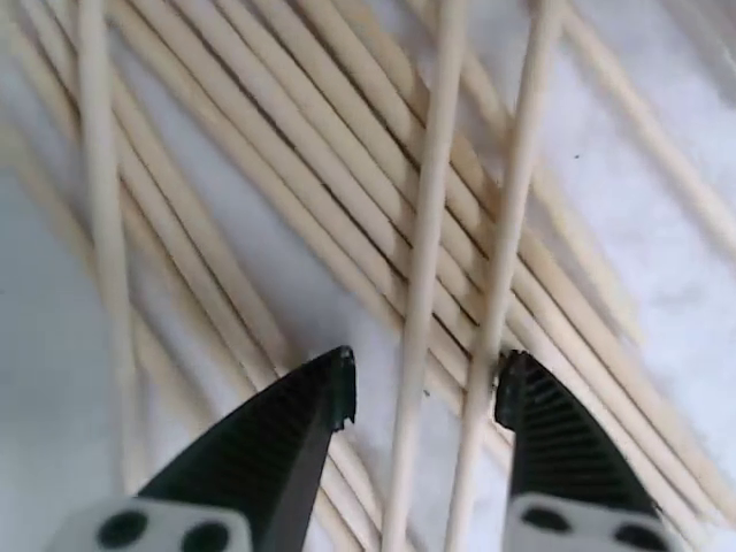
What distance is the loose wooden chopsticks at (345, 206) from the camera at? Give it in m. 0.13 m
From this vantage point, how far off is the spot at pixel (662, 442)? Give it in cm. 14 cm
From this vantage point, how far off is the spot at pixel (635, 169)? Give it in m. 0.13 m
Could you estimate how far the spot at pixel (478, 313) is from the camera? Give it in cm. 13 cm
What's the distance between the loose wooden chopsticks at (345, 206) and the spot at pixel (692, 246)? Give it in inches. 3 in
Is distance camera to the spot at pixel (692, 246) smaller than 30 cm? yes
